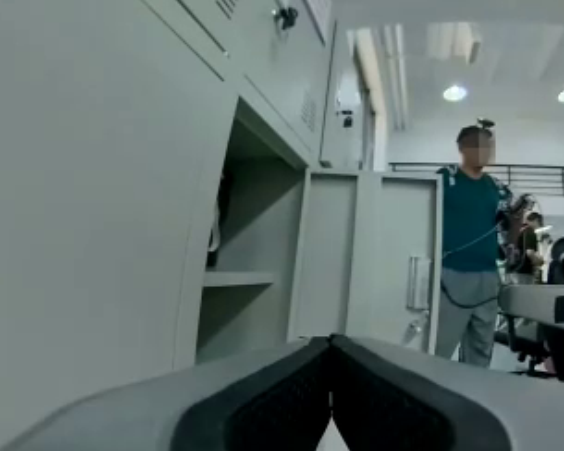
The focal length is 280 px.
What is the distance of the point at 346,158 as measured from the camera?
0.756 meters

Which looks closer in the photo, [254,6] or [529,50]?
[254,6]

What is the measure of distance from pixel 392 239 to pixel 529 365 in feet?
6.971

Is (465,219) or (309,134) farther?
(465,219)

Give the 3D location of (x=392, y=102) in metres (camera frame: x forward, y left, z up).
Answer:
(5.536, -2.447, 2.744)

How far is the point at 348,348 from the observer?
0.322 ft

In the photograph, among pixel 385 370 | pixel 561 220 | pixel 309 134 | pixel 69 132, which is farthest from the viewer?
pixel 561 220

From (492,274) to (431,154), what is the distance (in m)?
5.091

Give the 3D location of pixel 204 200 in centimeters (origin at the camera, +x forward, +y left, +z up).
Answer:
(27.5, 7.7, 2.4)

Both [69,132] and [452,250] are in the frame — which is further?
[452,250]

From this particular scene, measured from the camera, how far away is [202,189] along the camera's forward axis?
271 millimetres

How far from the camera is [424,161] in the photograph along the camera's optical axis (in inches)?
215.69

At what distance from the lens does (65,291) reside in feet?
0.522

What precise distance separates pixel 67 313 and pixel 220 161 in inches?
7.74

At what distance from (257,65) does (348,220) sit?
0.303 m

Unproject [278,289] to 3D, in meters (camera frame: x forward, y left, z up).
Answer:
(0.535, 0.008, -0.123)

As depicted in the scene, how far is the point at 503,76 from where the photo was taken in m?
3.840

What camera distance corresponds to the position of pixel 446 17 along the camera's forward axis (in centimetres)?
121.5

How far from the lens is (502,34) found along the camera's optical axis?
301.2cm

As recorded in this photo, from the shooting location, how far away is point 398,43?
399.6cm

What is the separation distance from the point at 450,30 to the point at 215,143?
518.8 centimetres

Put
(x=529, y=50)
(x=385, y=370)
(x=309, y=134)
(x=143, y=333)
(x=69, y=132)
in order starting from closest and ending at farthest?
1. (x=385, y=370)
2. (x=69, y=132)
3. (x=143, y=333)
4. (x=309, y=134)
5. (x=529, y=50)

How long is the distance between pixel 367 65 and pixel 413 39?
0.976 m
